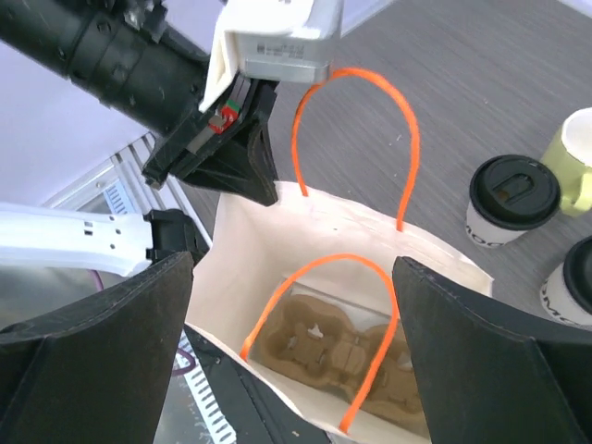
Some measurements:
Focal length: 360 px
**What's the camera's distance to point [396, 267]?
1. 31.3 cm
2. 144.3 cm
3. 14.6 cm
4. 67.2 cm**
3.

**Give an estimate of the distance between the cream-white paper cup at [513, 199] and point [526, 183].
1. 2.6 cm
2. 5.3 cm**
1.

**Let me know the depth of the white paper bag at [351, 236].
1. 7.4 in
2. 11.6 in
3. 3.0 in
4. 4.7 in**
2.

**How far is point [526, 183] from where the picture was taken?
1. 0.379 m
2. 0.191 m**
1.

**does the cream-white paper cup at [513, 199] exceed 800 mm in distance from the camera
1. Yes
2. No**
2.

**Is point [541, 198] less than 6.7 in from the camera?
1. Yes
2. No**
2.

